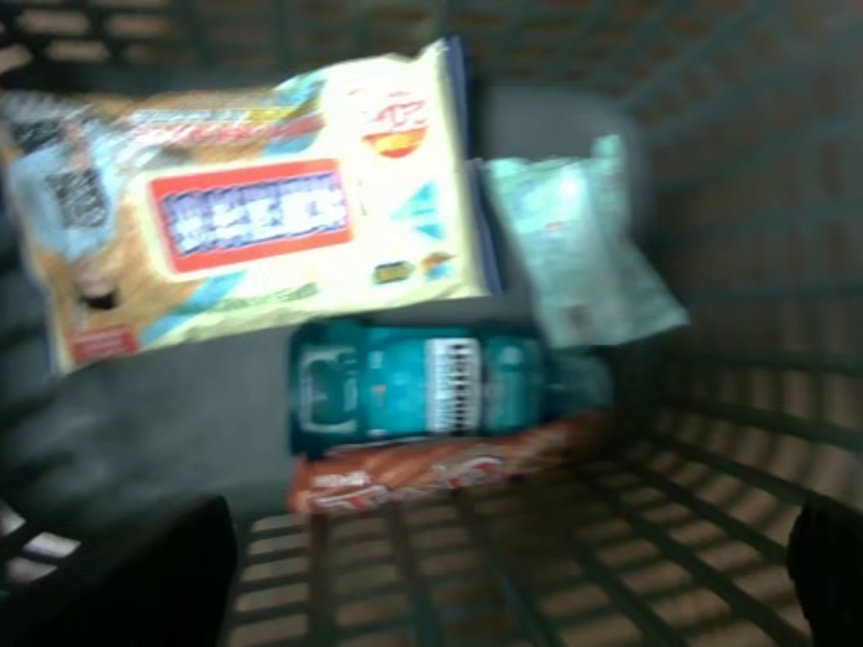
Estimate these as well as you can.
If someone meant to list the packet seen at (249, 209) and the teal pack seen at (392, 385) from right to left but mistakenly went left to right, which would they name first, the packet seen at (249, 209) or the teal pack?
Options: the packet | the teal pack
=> the packet
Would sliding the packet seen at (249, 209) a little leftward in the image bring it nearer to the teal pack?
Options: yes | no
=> no
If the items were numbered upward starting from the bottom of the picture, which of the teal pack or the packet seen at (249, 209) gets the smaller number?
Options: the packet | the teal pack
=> the teal pack
